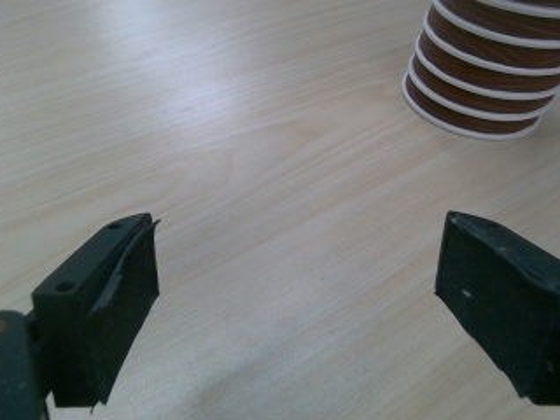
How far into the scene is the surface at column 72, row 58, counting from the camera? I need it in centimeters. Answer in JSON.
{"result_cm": 27.3}
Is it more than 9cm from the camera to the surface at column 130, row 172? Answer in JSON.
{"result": true}
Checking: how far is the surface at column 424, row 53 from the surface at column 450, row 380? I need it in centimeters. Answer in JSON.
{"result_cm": 18.1}
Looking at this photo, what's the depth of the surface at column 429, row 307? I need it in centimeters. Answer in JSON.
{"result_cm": 16.4}
